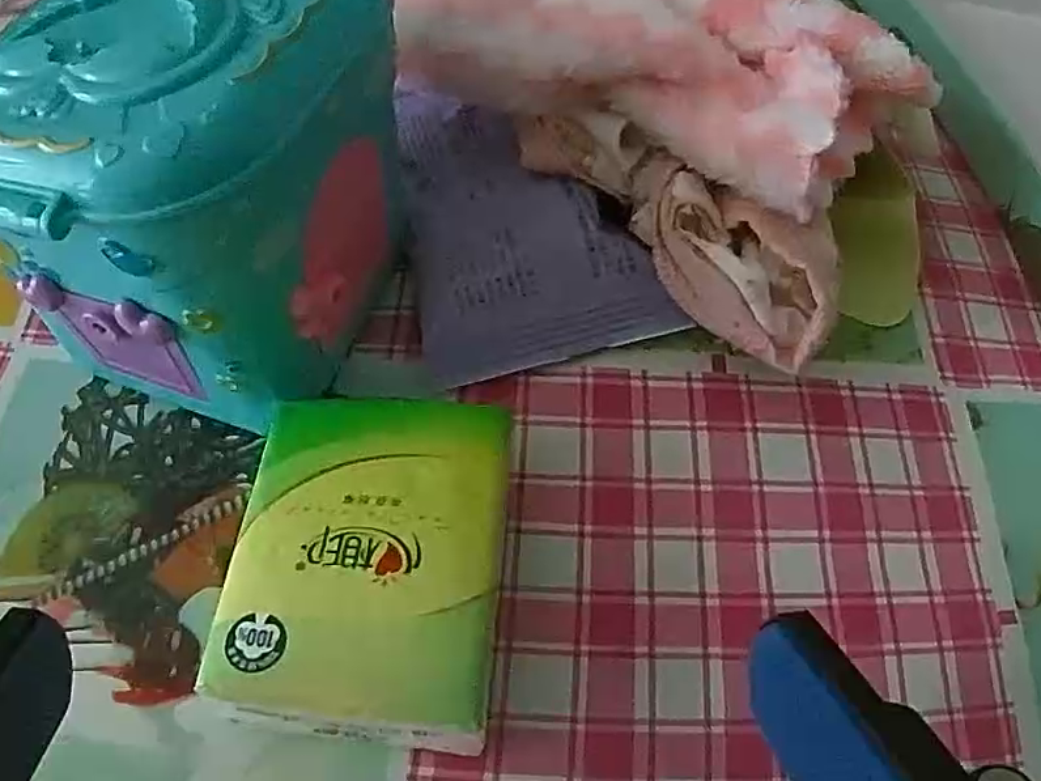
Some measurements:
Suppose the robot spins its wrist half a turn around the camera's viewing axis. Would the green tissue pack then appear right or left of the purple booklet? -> right
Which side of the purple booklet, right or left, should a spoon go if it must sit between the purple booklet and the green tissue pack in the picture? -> left
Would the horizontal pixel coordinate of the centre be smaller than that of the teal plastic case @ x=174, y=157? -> no
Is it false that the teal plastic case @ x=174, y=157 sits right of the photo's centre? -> yes
